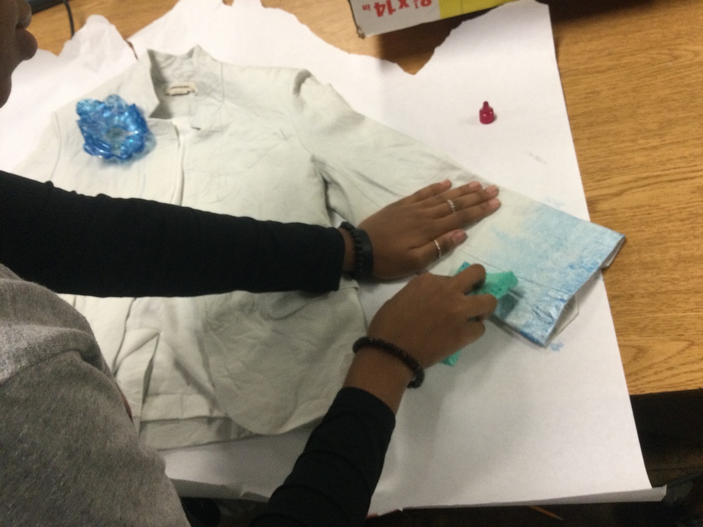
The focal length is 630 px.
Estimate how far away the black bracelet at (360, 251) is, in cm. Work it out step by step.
Edge pixels: (347, 221), (360, 282)
Actual size ≈ 7.4 cm
Apparent size = √((360 - 347)² + (282 - 221)²) = 62 px
Distance from the camera = focal length · actual size / apparent size = 630 · 7.4 / 62 = 75.2 cm
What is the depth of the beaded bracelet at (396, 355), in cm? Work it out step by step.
Edge pixels: (358, 338), (423, 380)
Actual size ≈ 7.7 cm
Apparent size = √((423 - 358)² + (380 - 338)²) = 77 px
Distance from the camera = focal length · actual size / apparent size = 630 · 7.7 / 77 = 63.0 cm
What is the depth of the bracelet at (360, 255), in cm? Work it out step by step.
Edge pixels: (347, 221), (360, 282)
Actual size ≈ 7.4 cm
Apparent size = √((360 - 347)² + (282 - 221)²) = 62 px
Distance from the camera = focal length · actual size / apparent size = 630 · 7.4 / 62 = 75.2 cm
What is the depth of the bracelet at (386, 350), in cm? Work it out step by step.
Edge pixels: (358, 339), (423, 381)
Actual size ≈ 7.8 cm
Apparent size = √((423 - 358)² + (381 - 339)²) = 77 px
Distance from the camera = focal length · actual size / apparent size = 630 · 7.8 / 77 = 63.8 cm
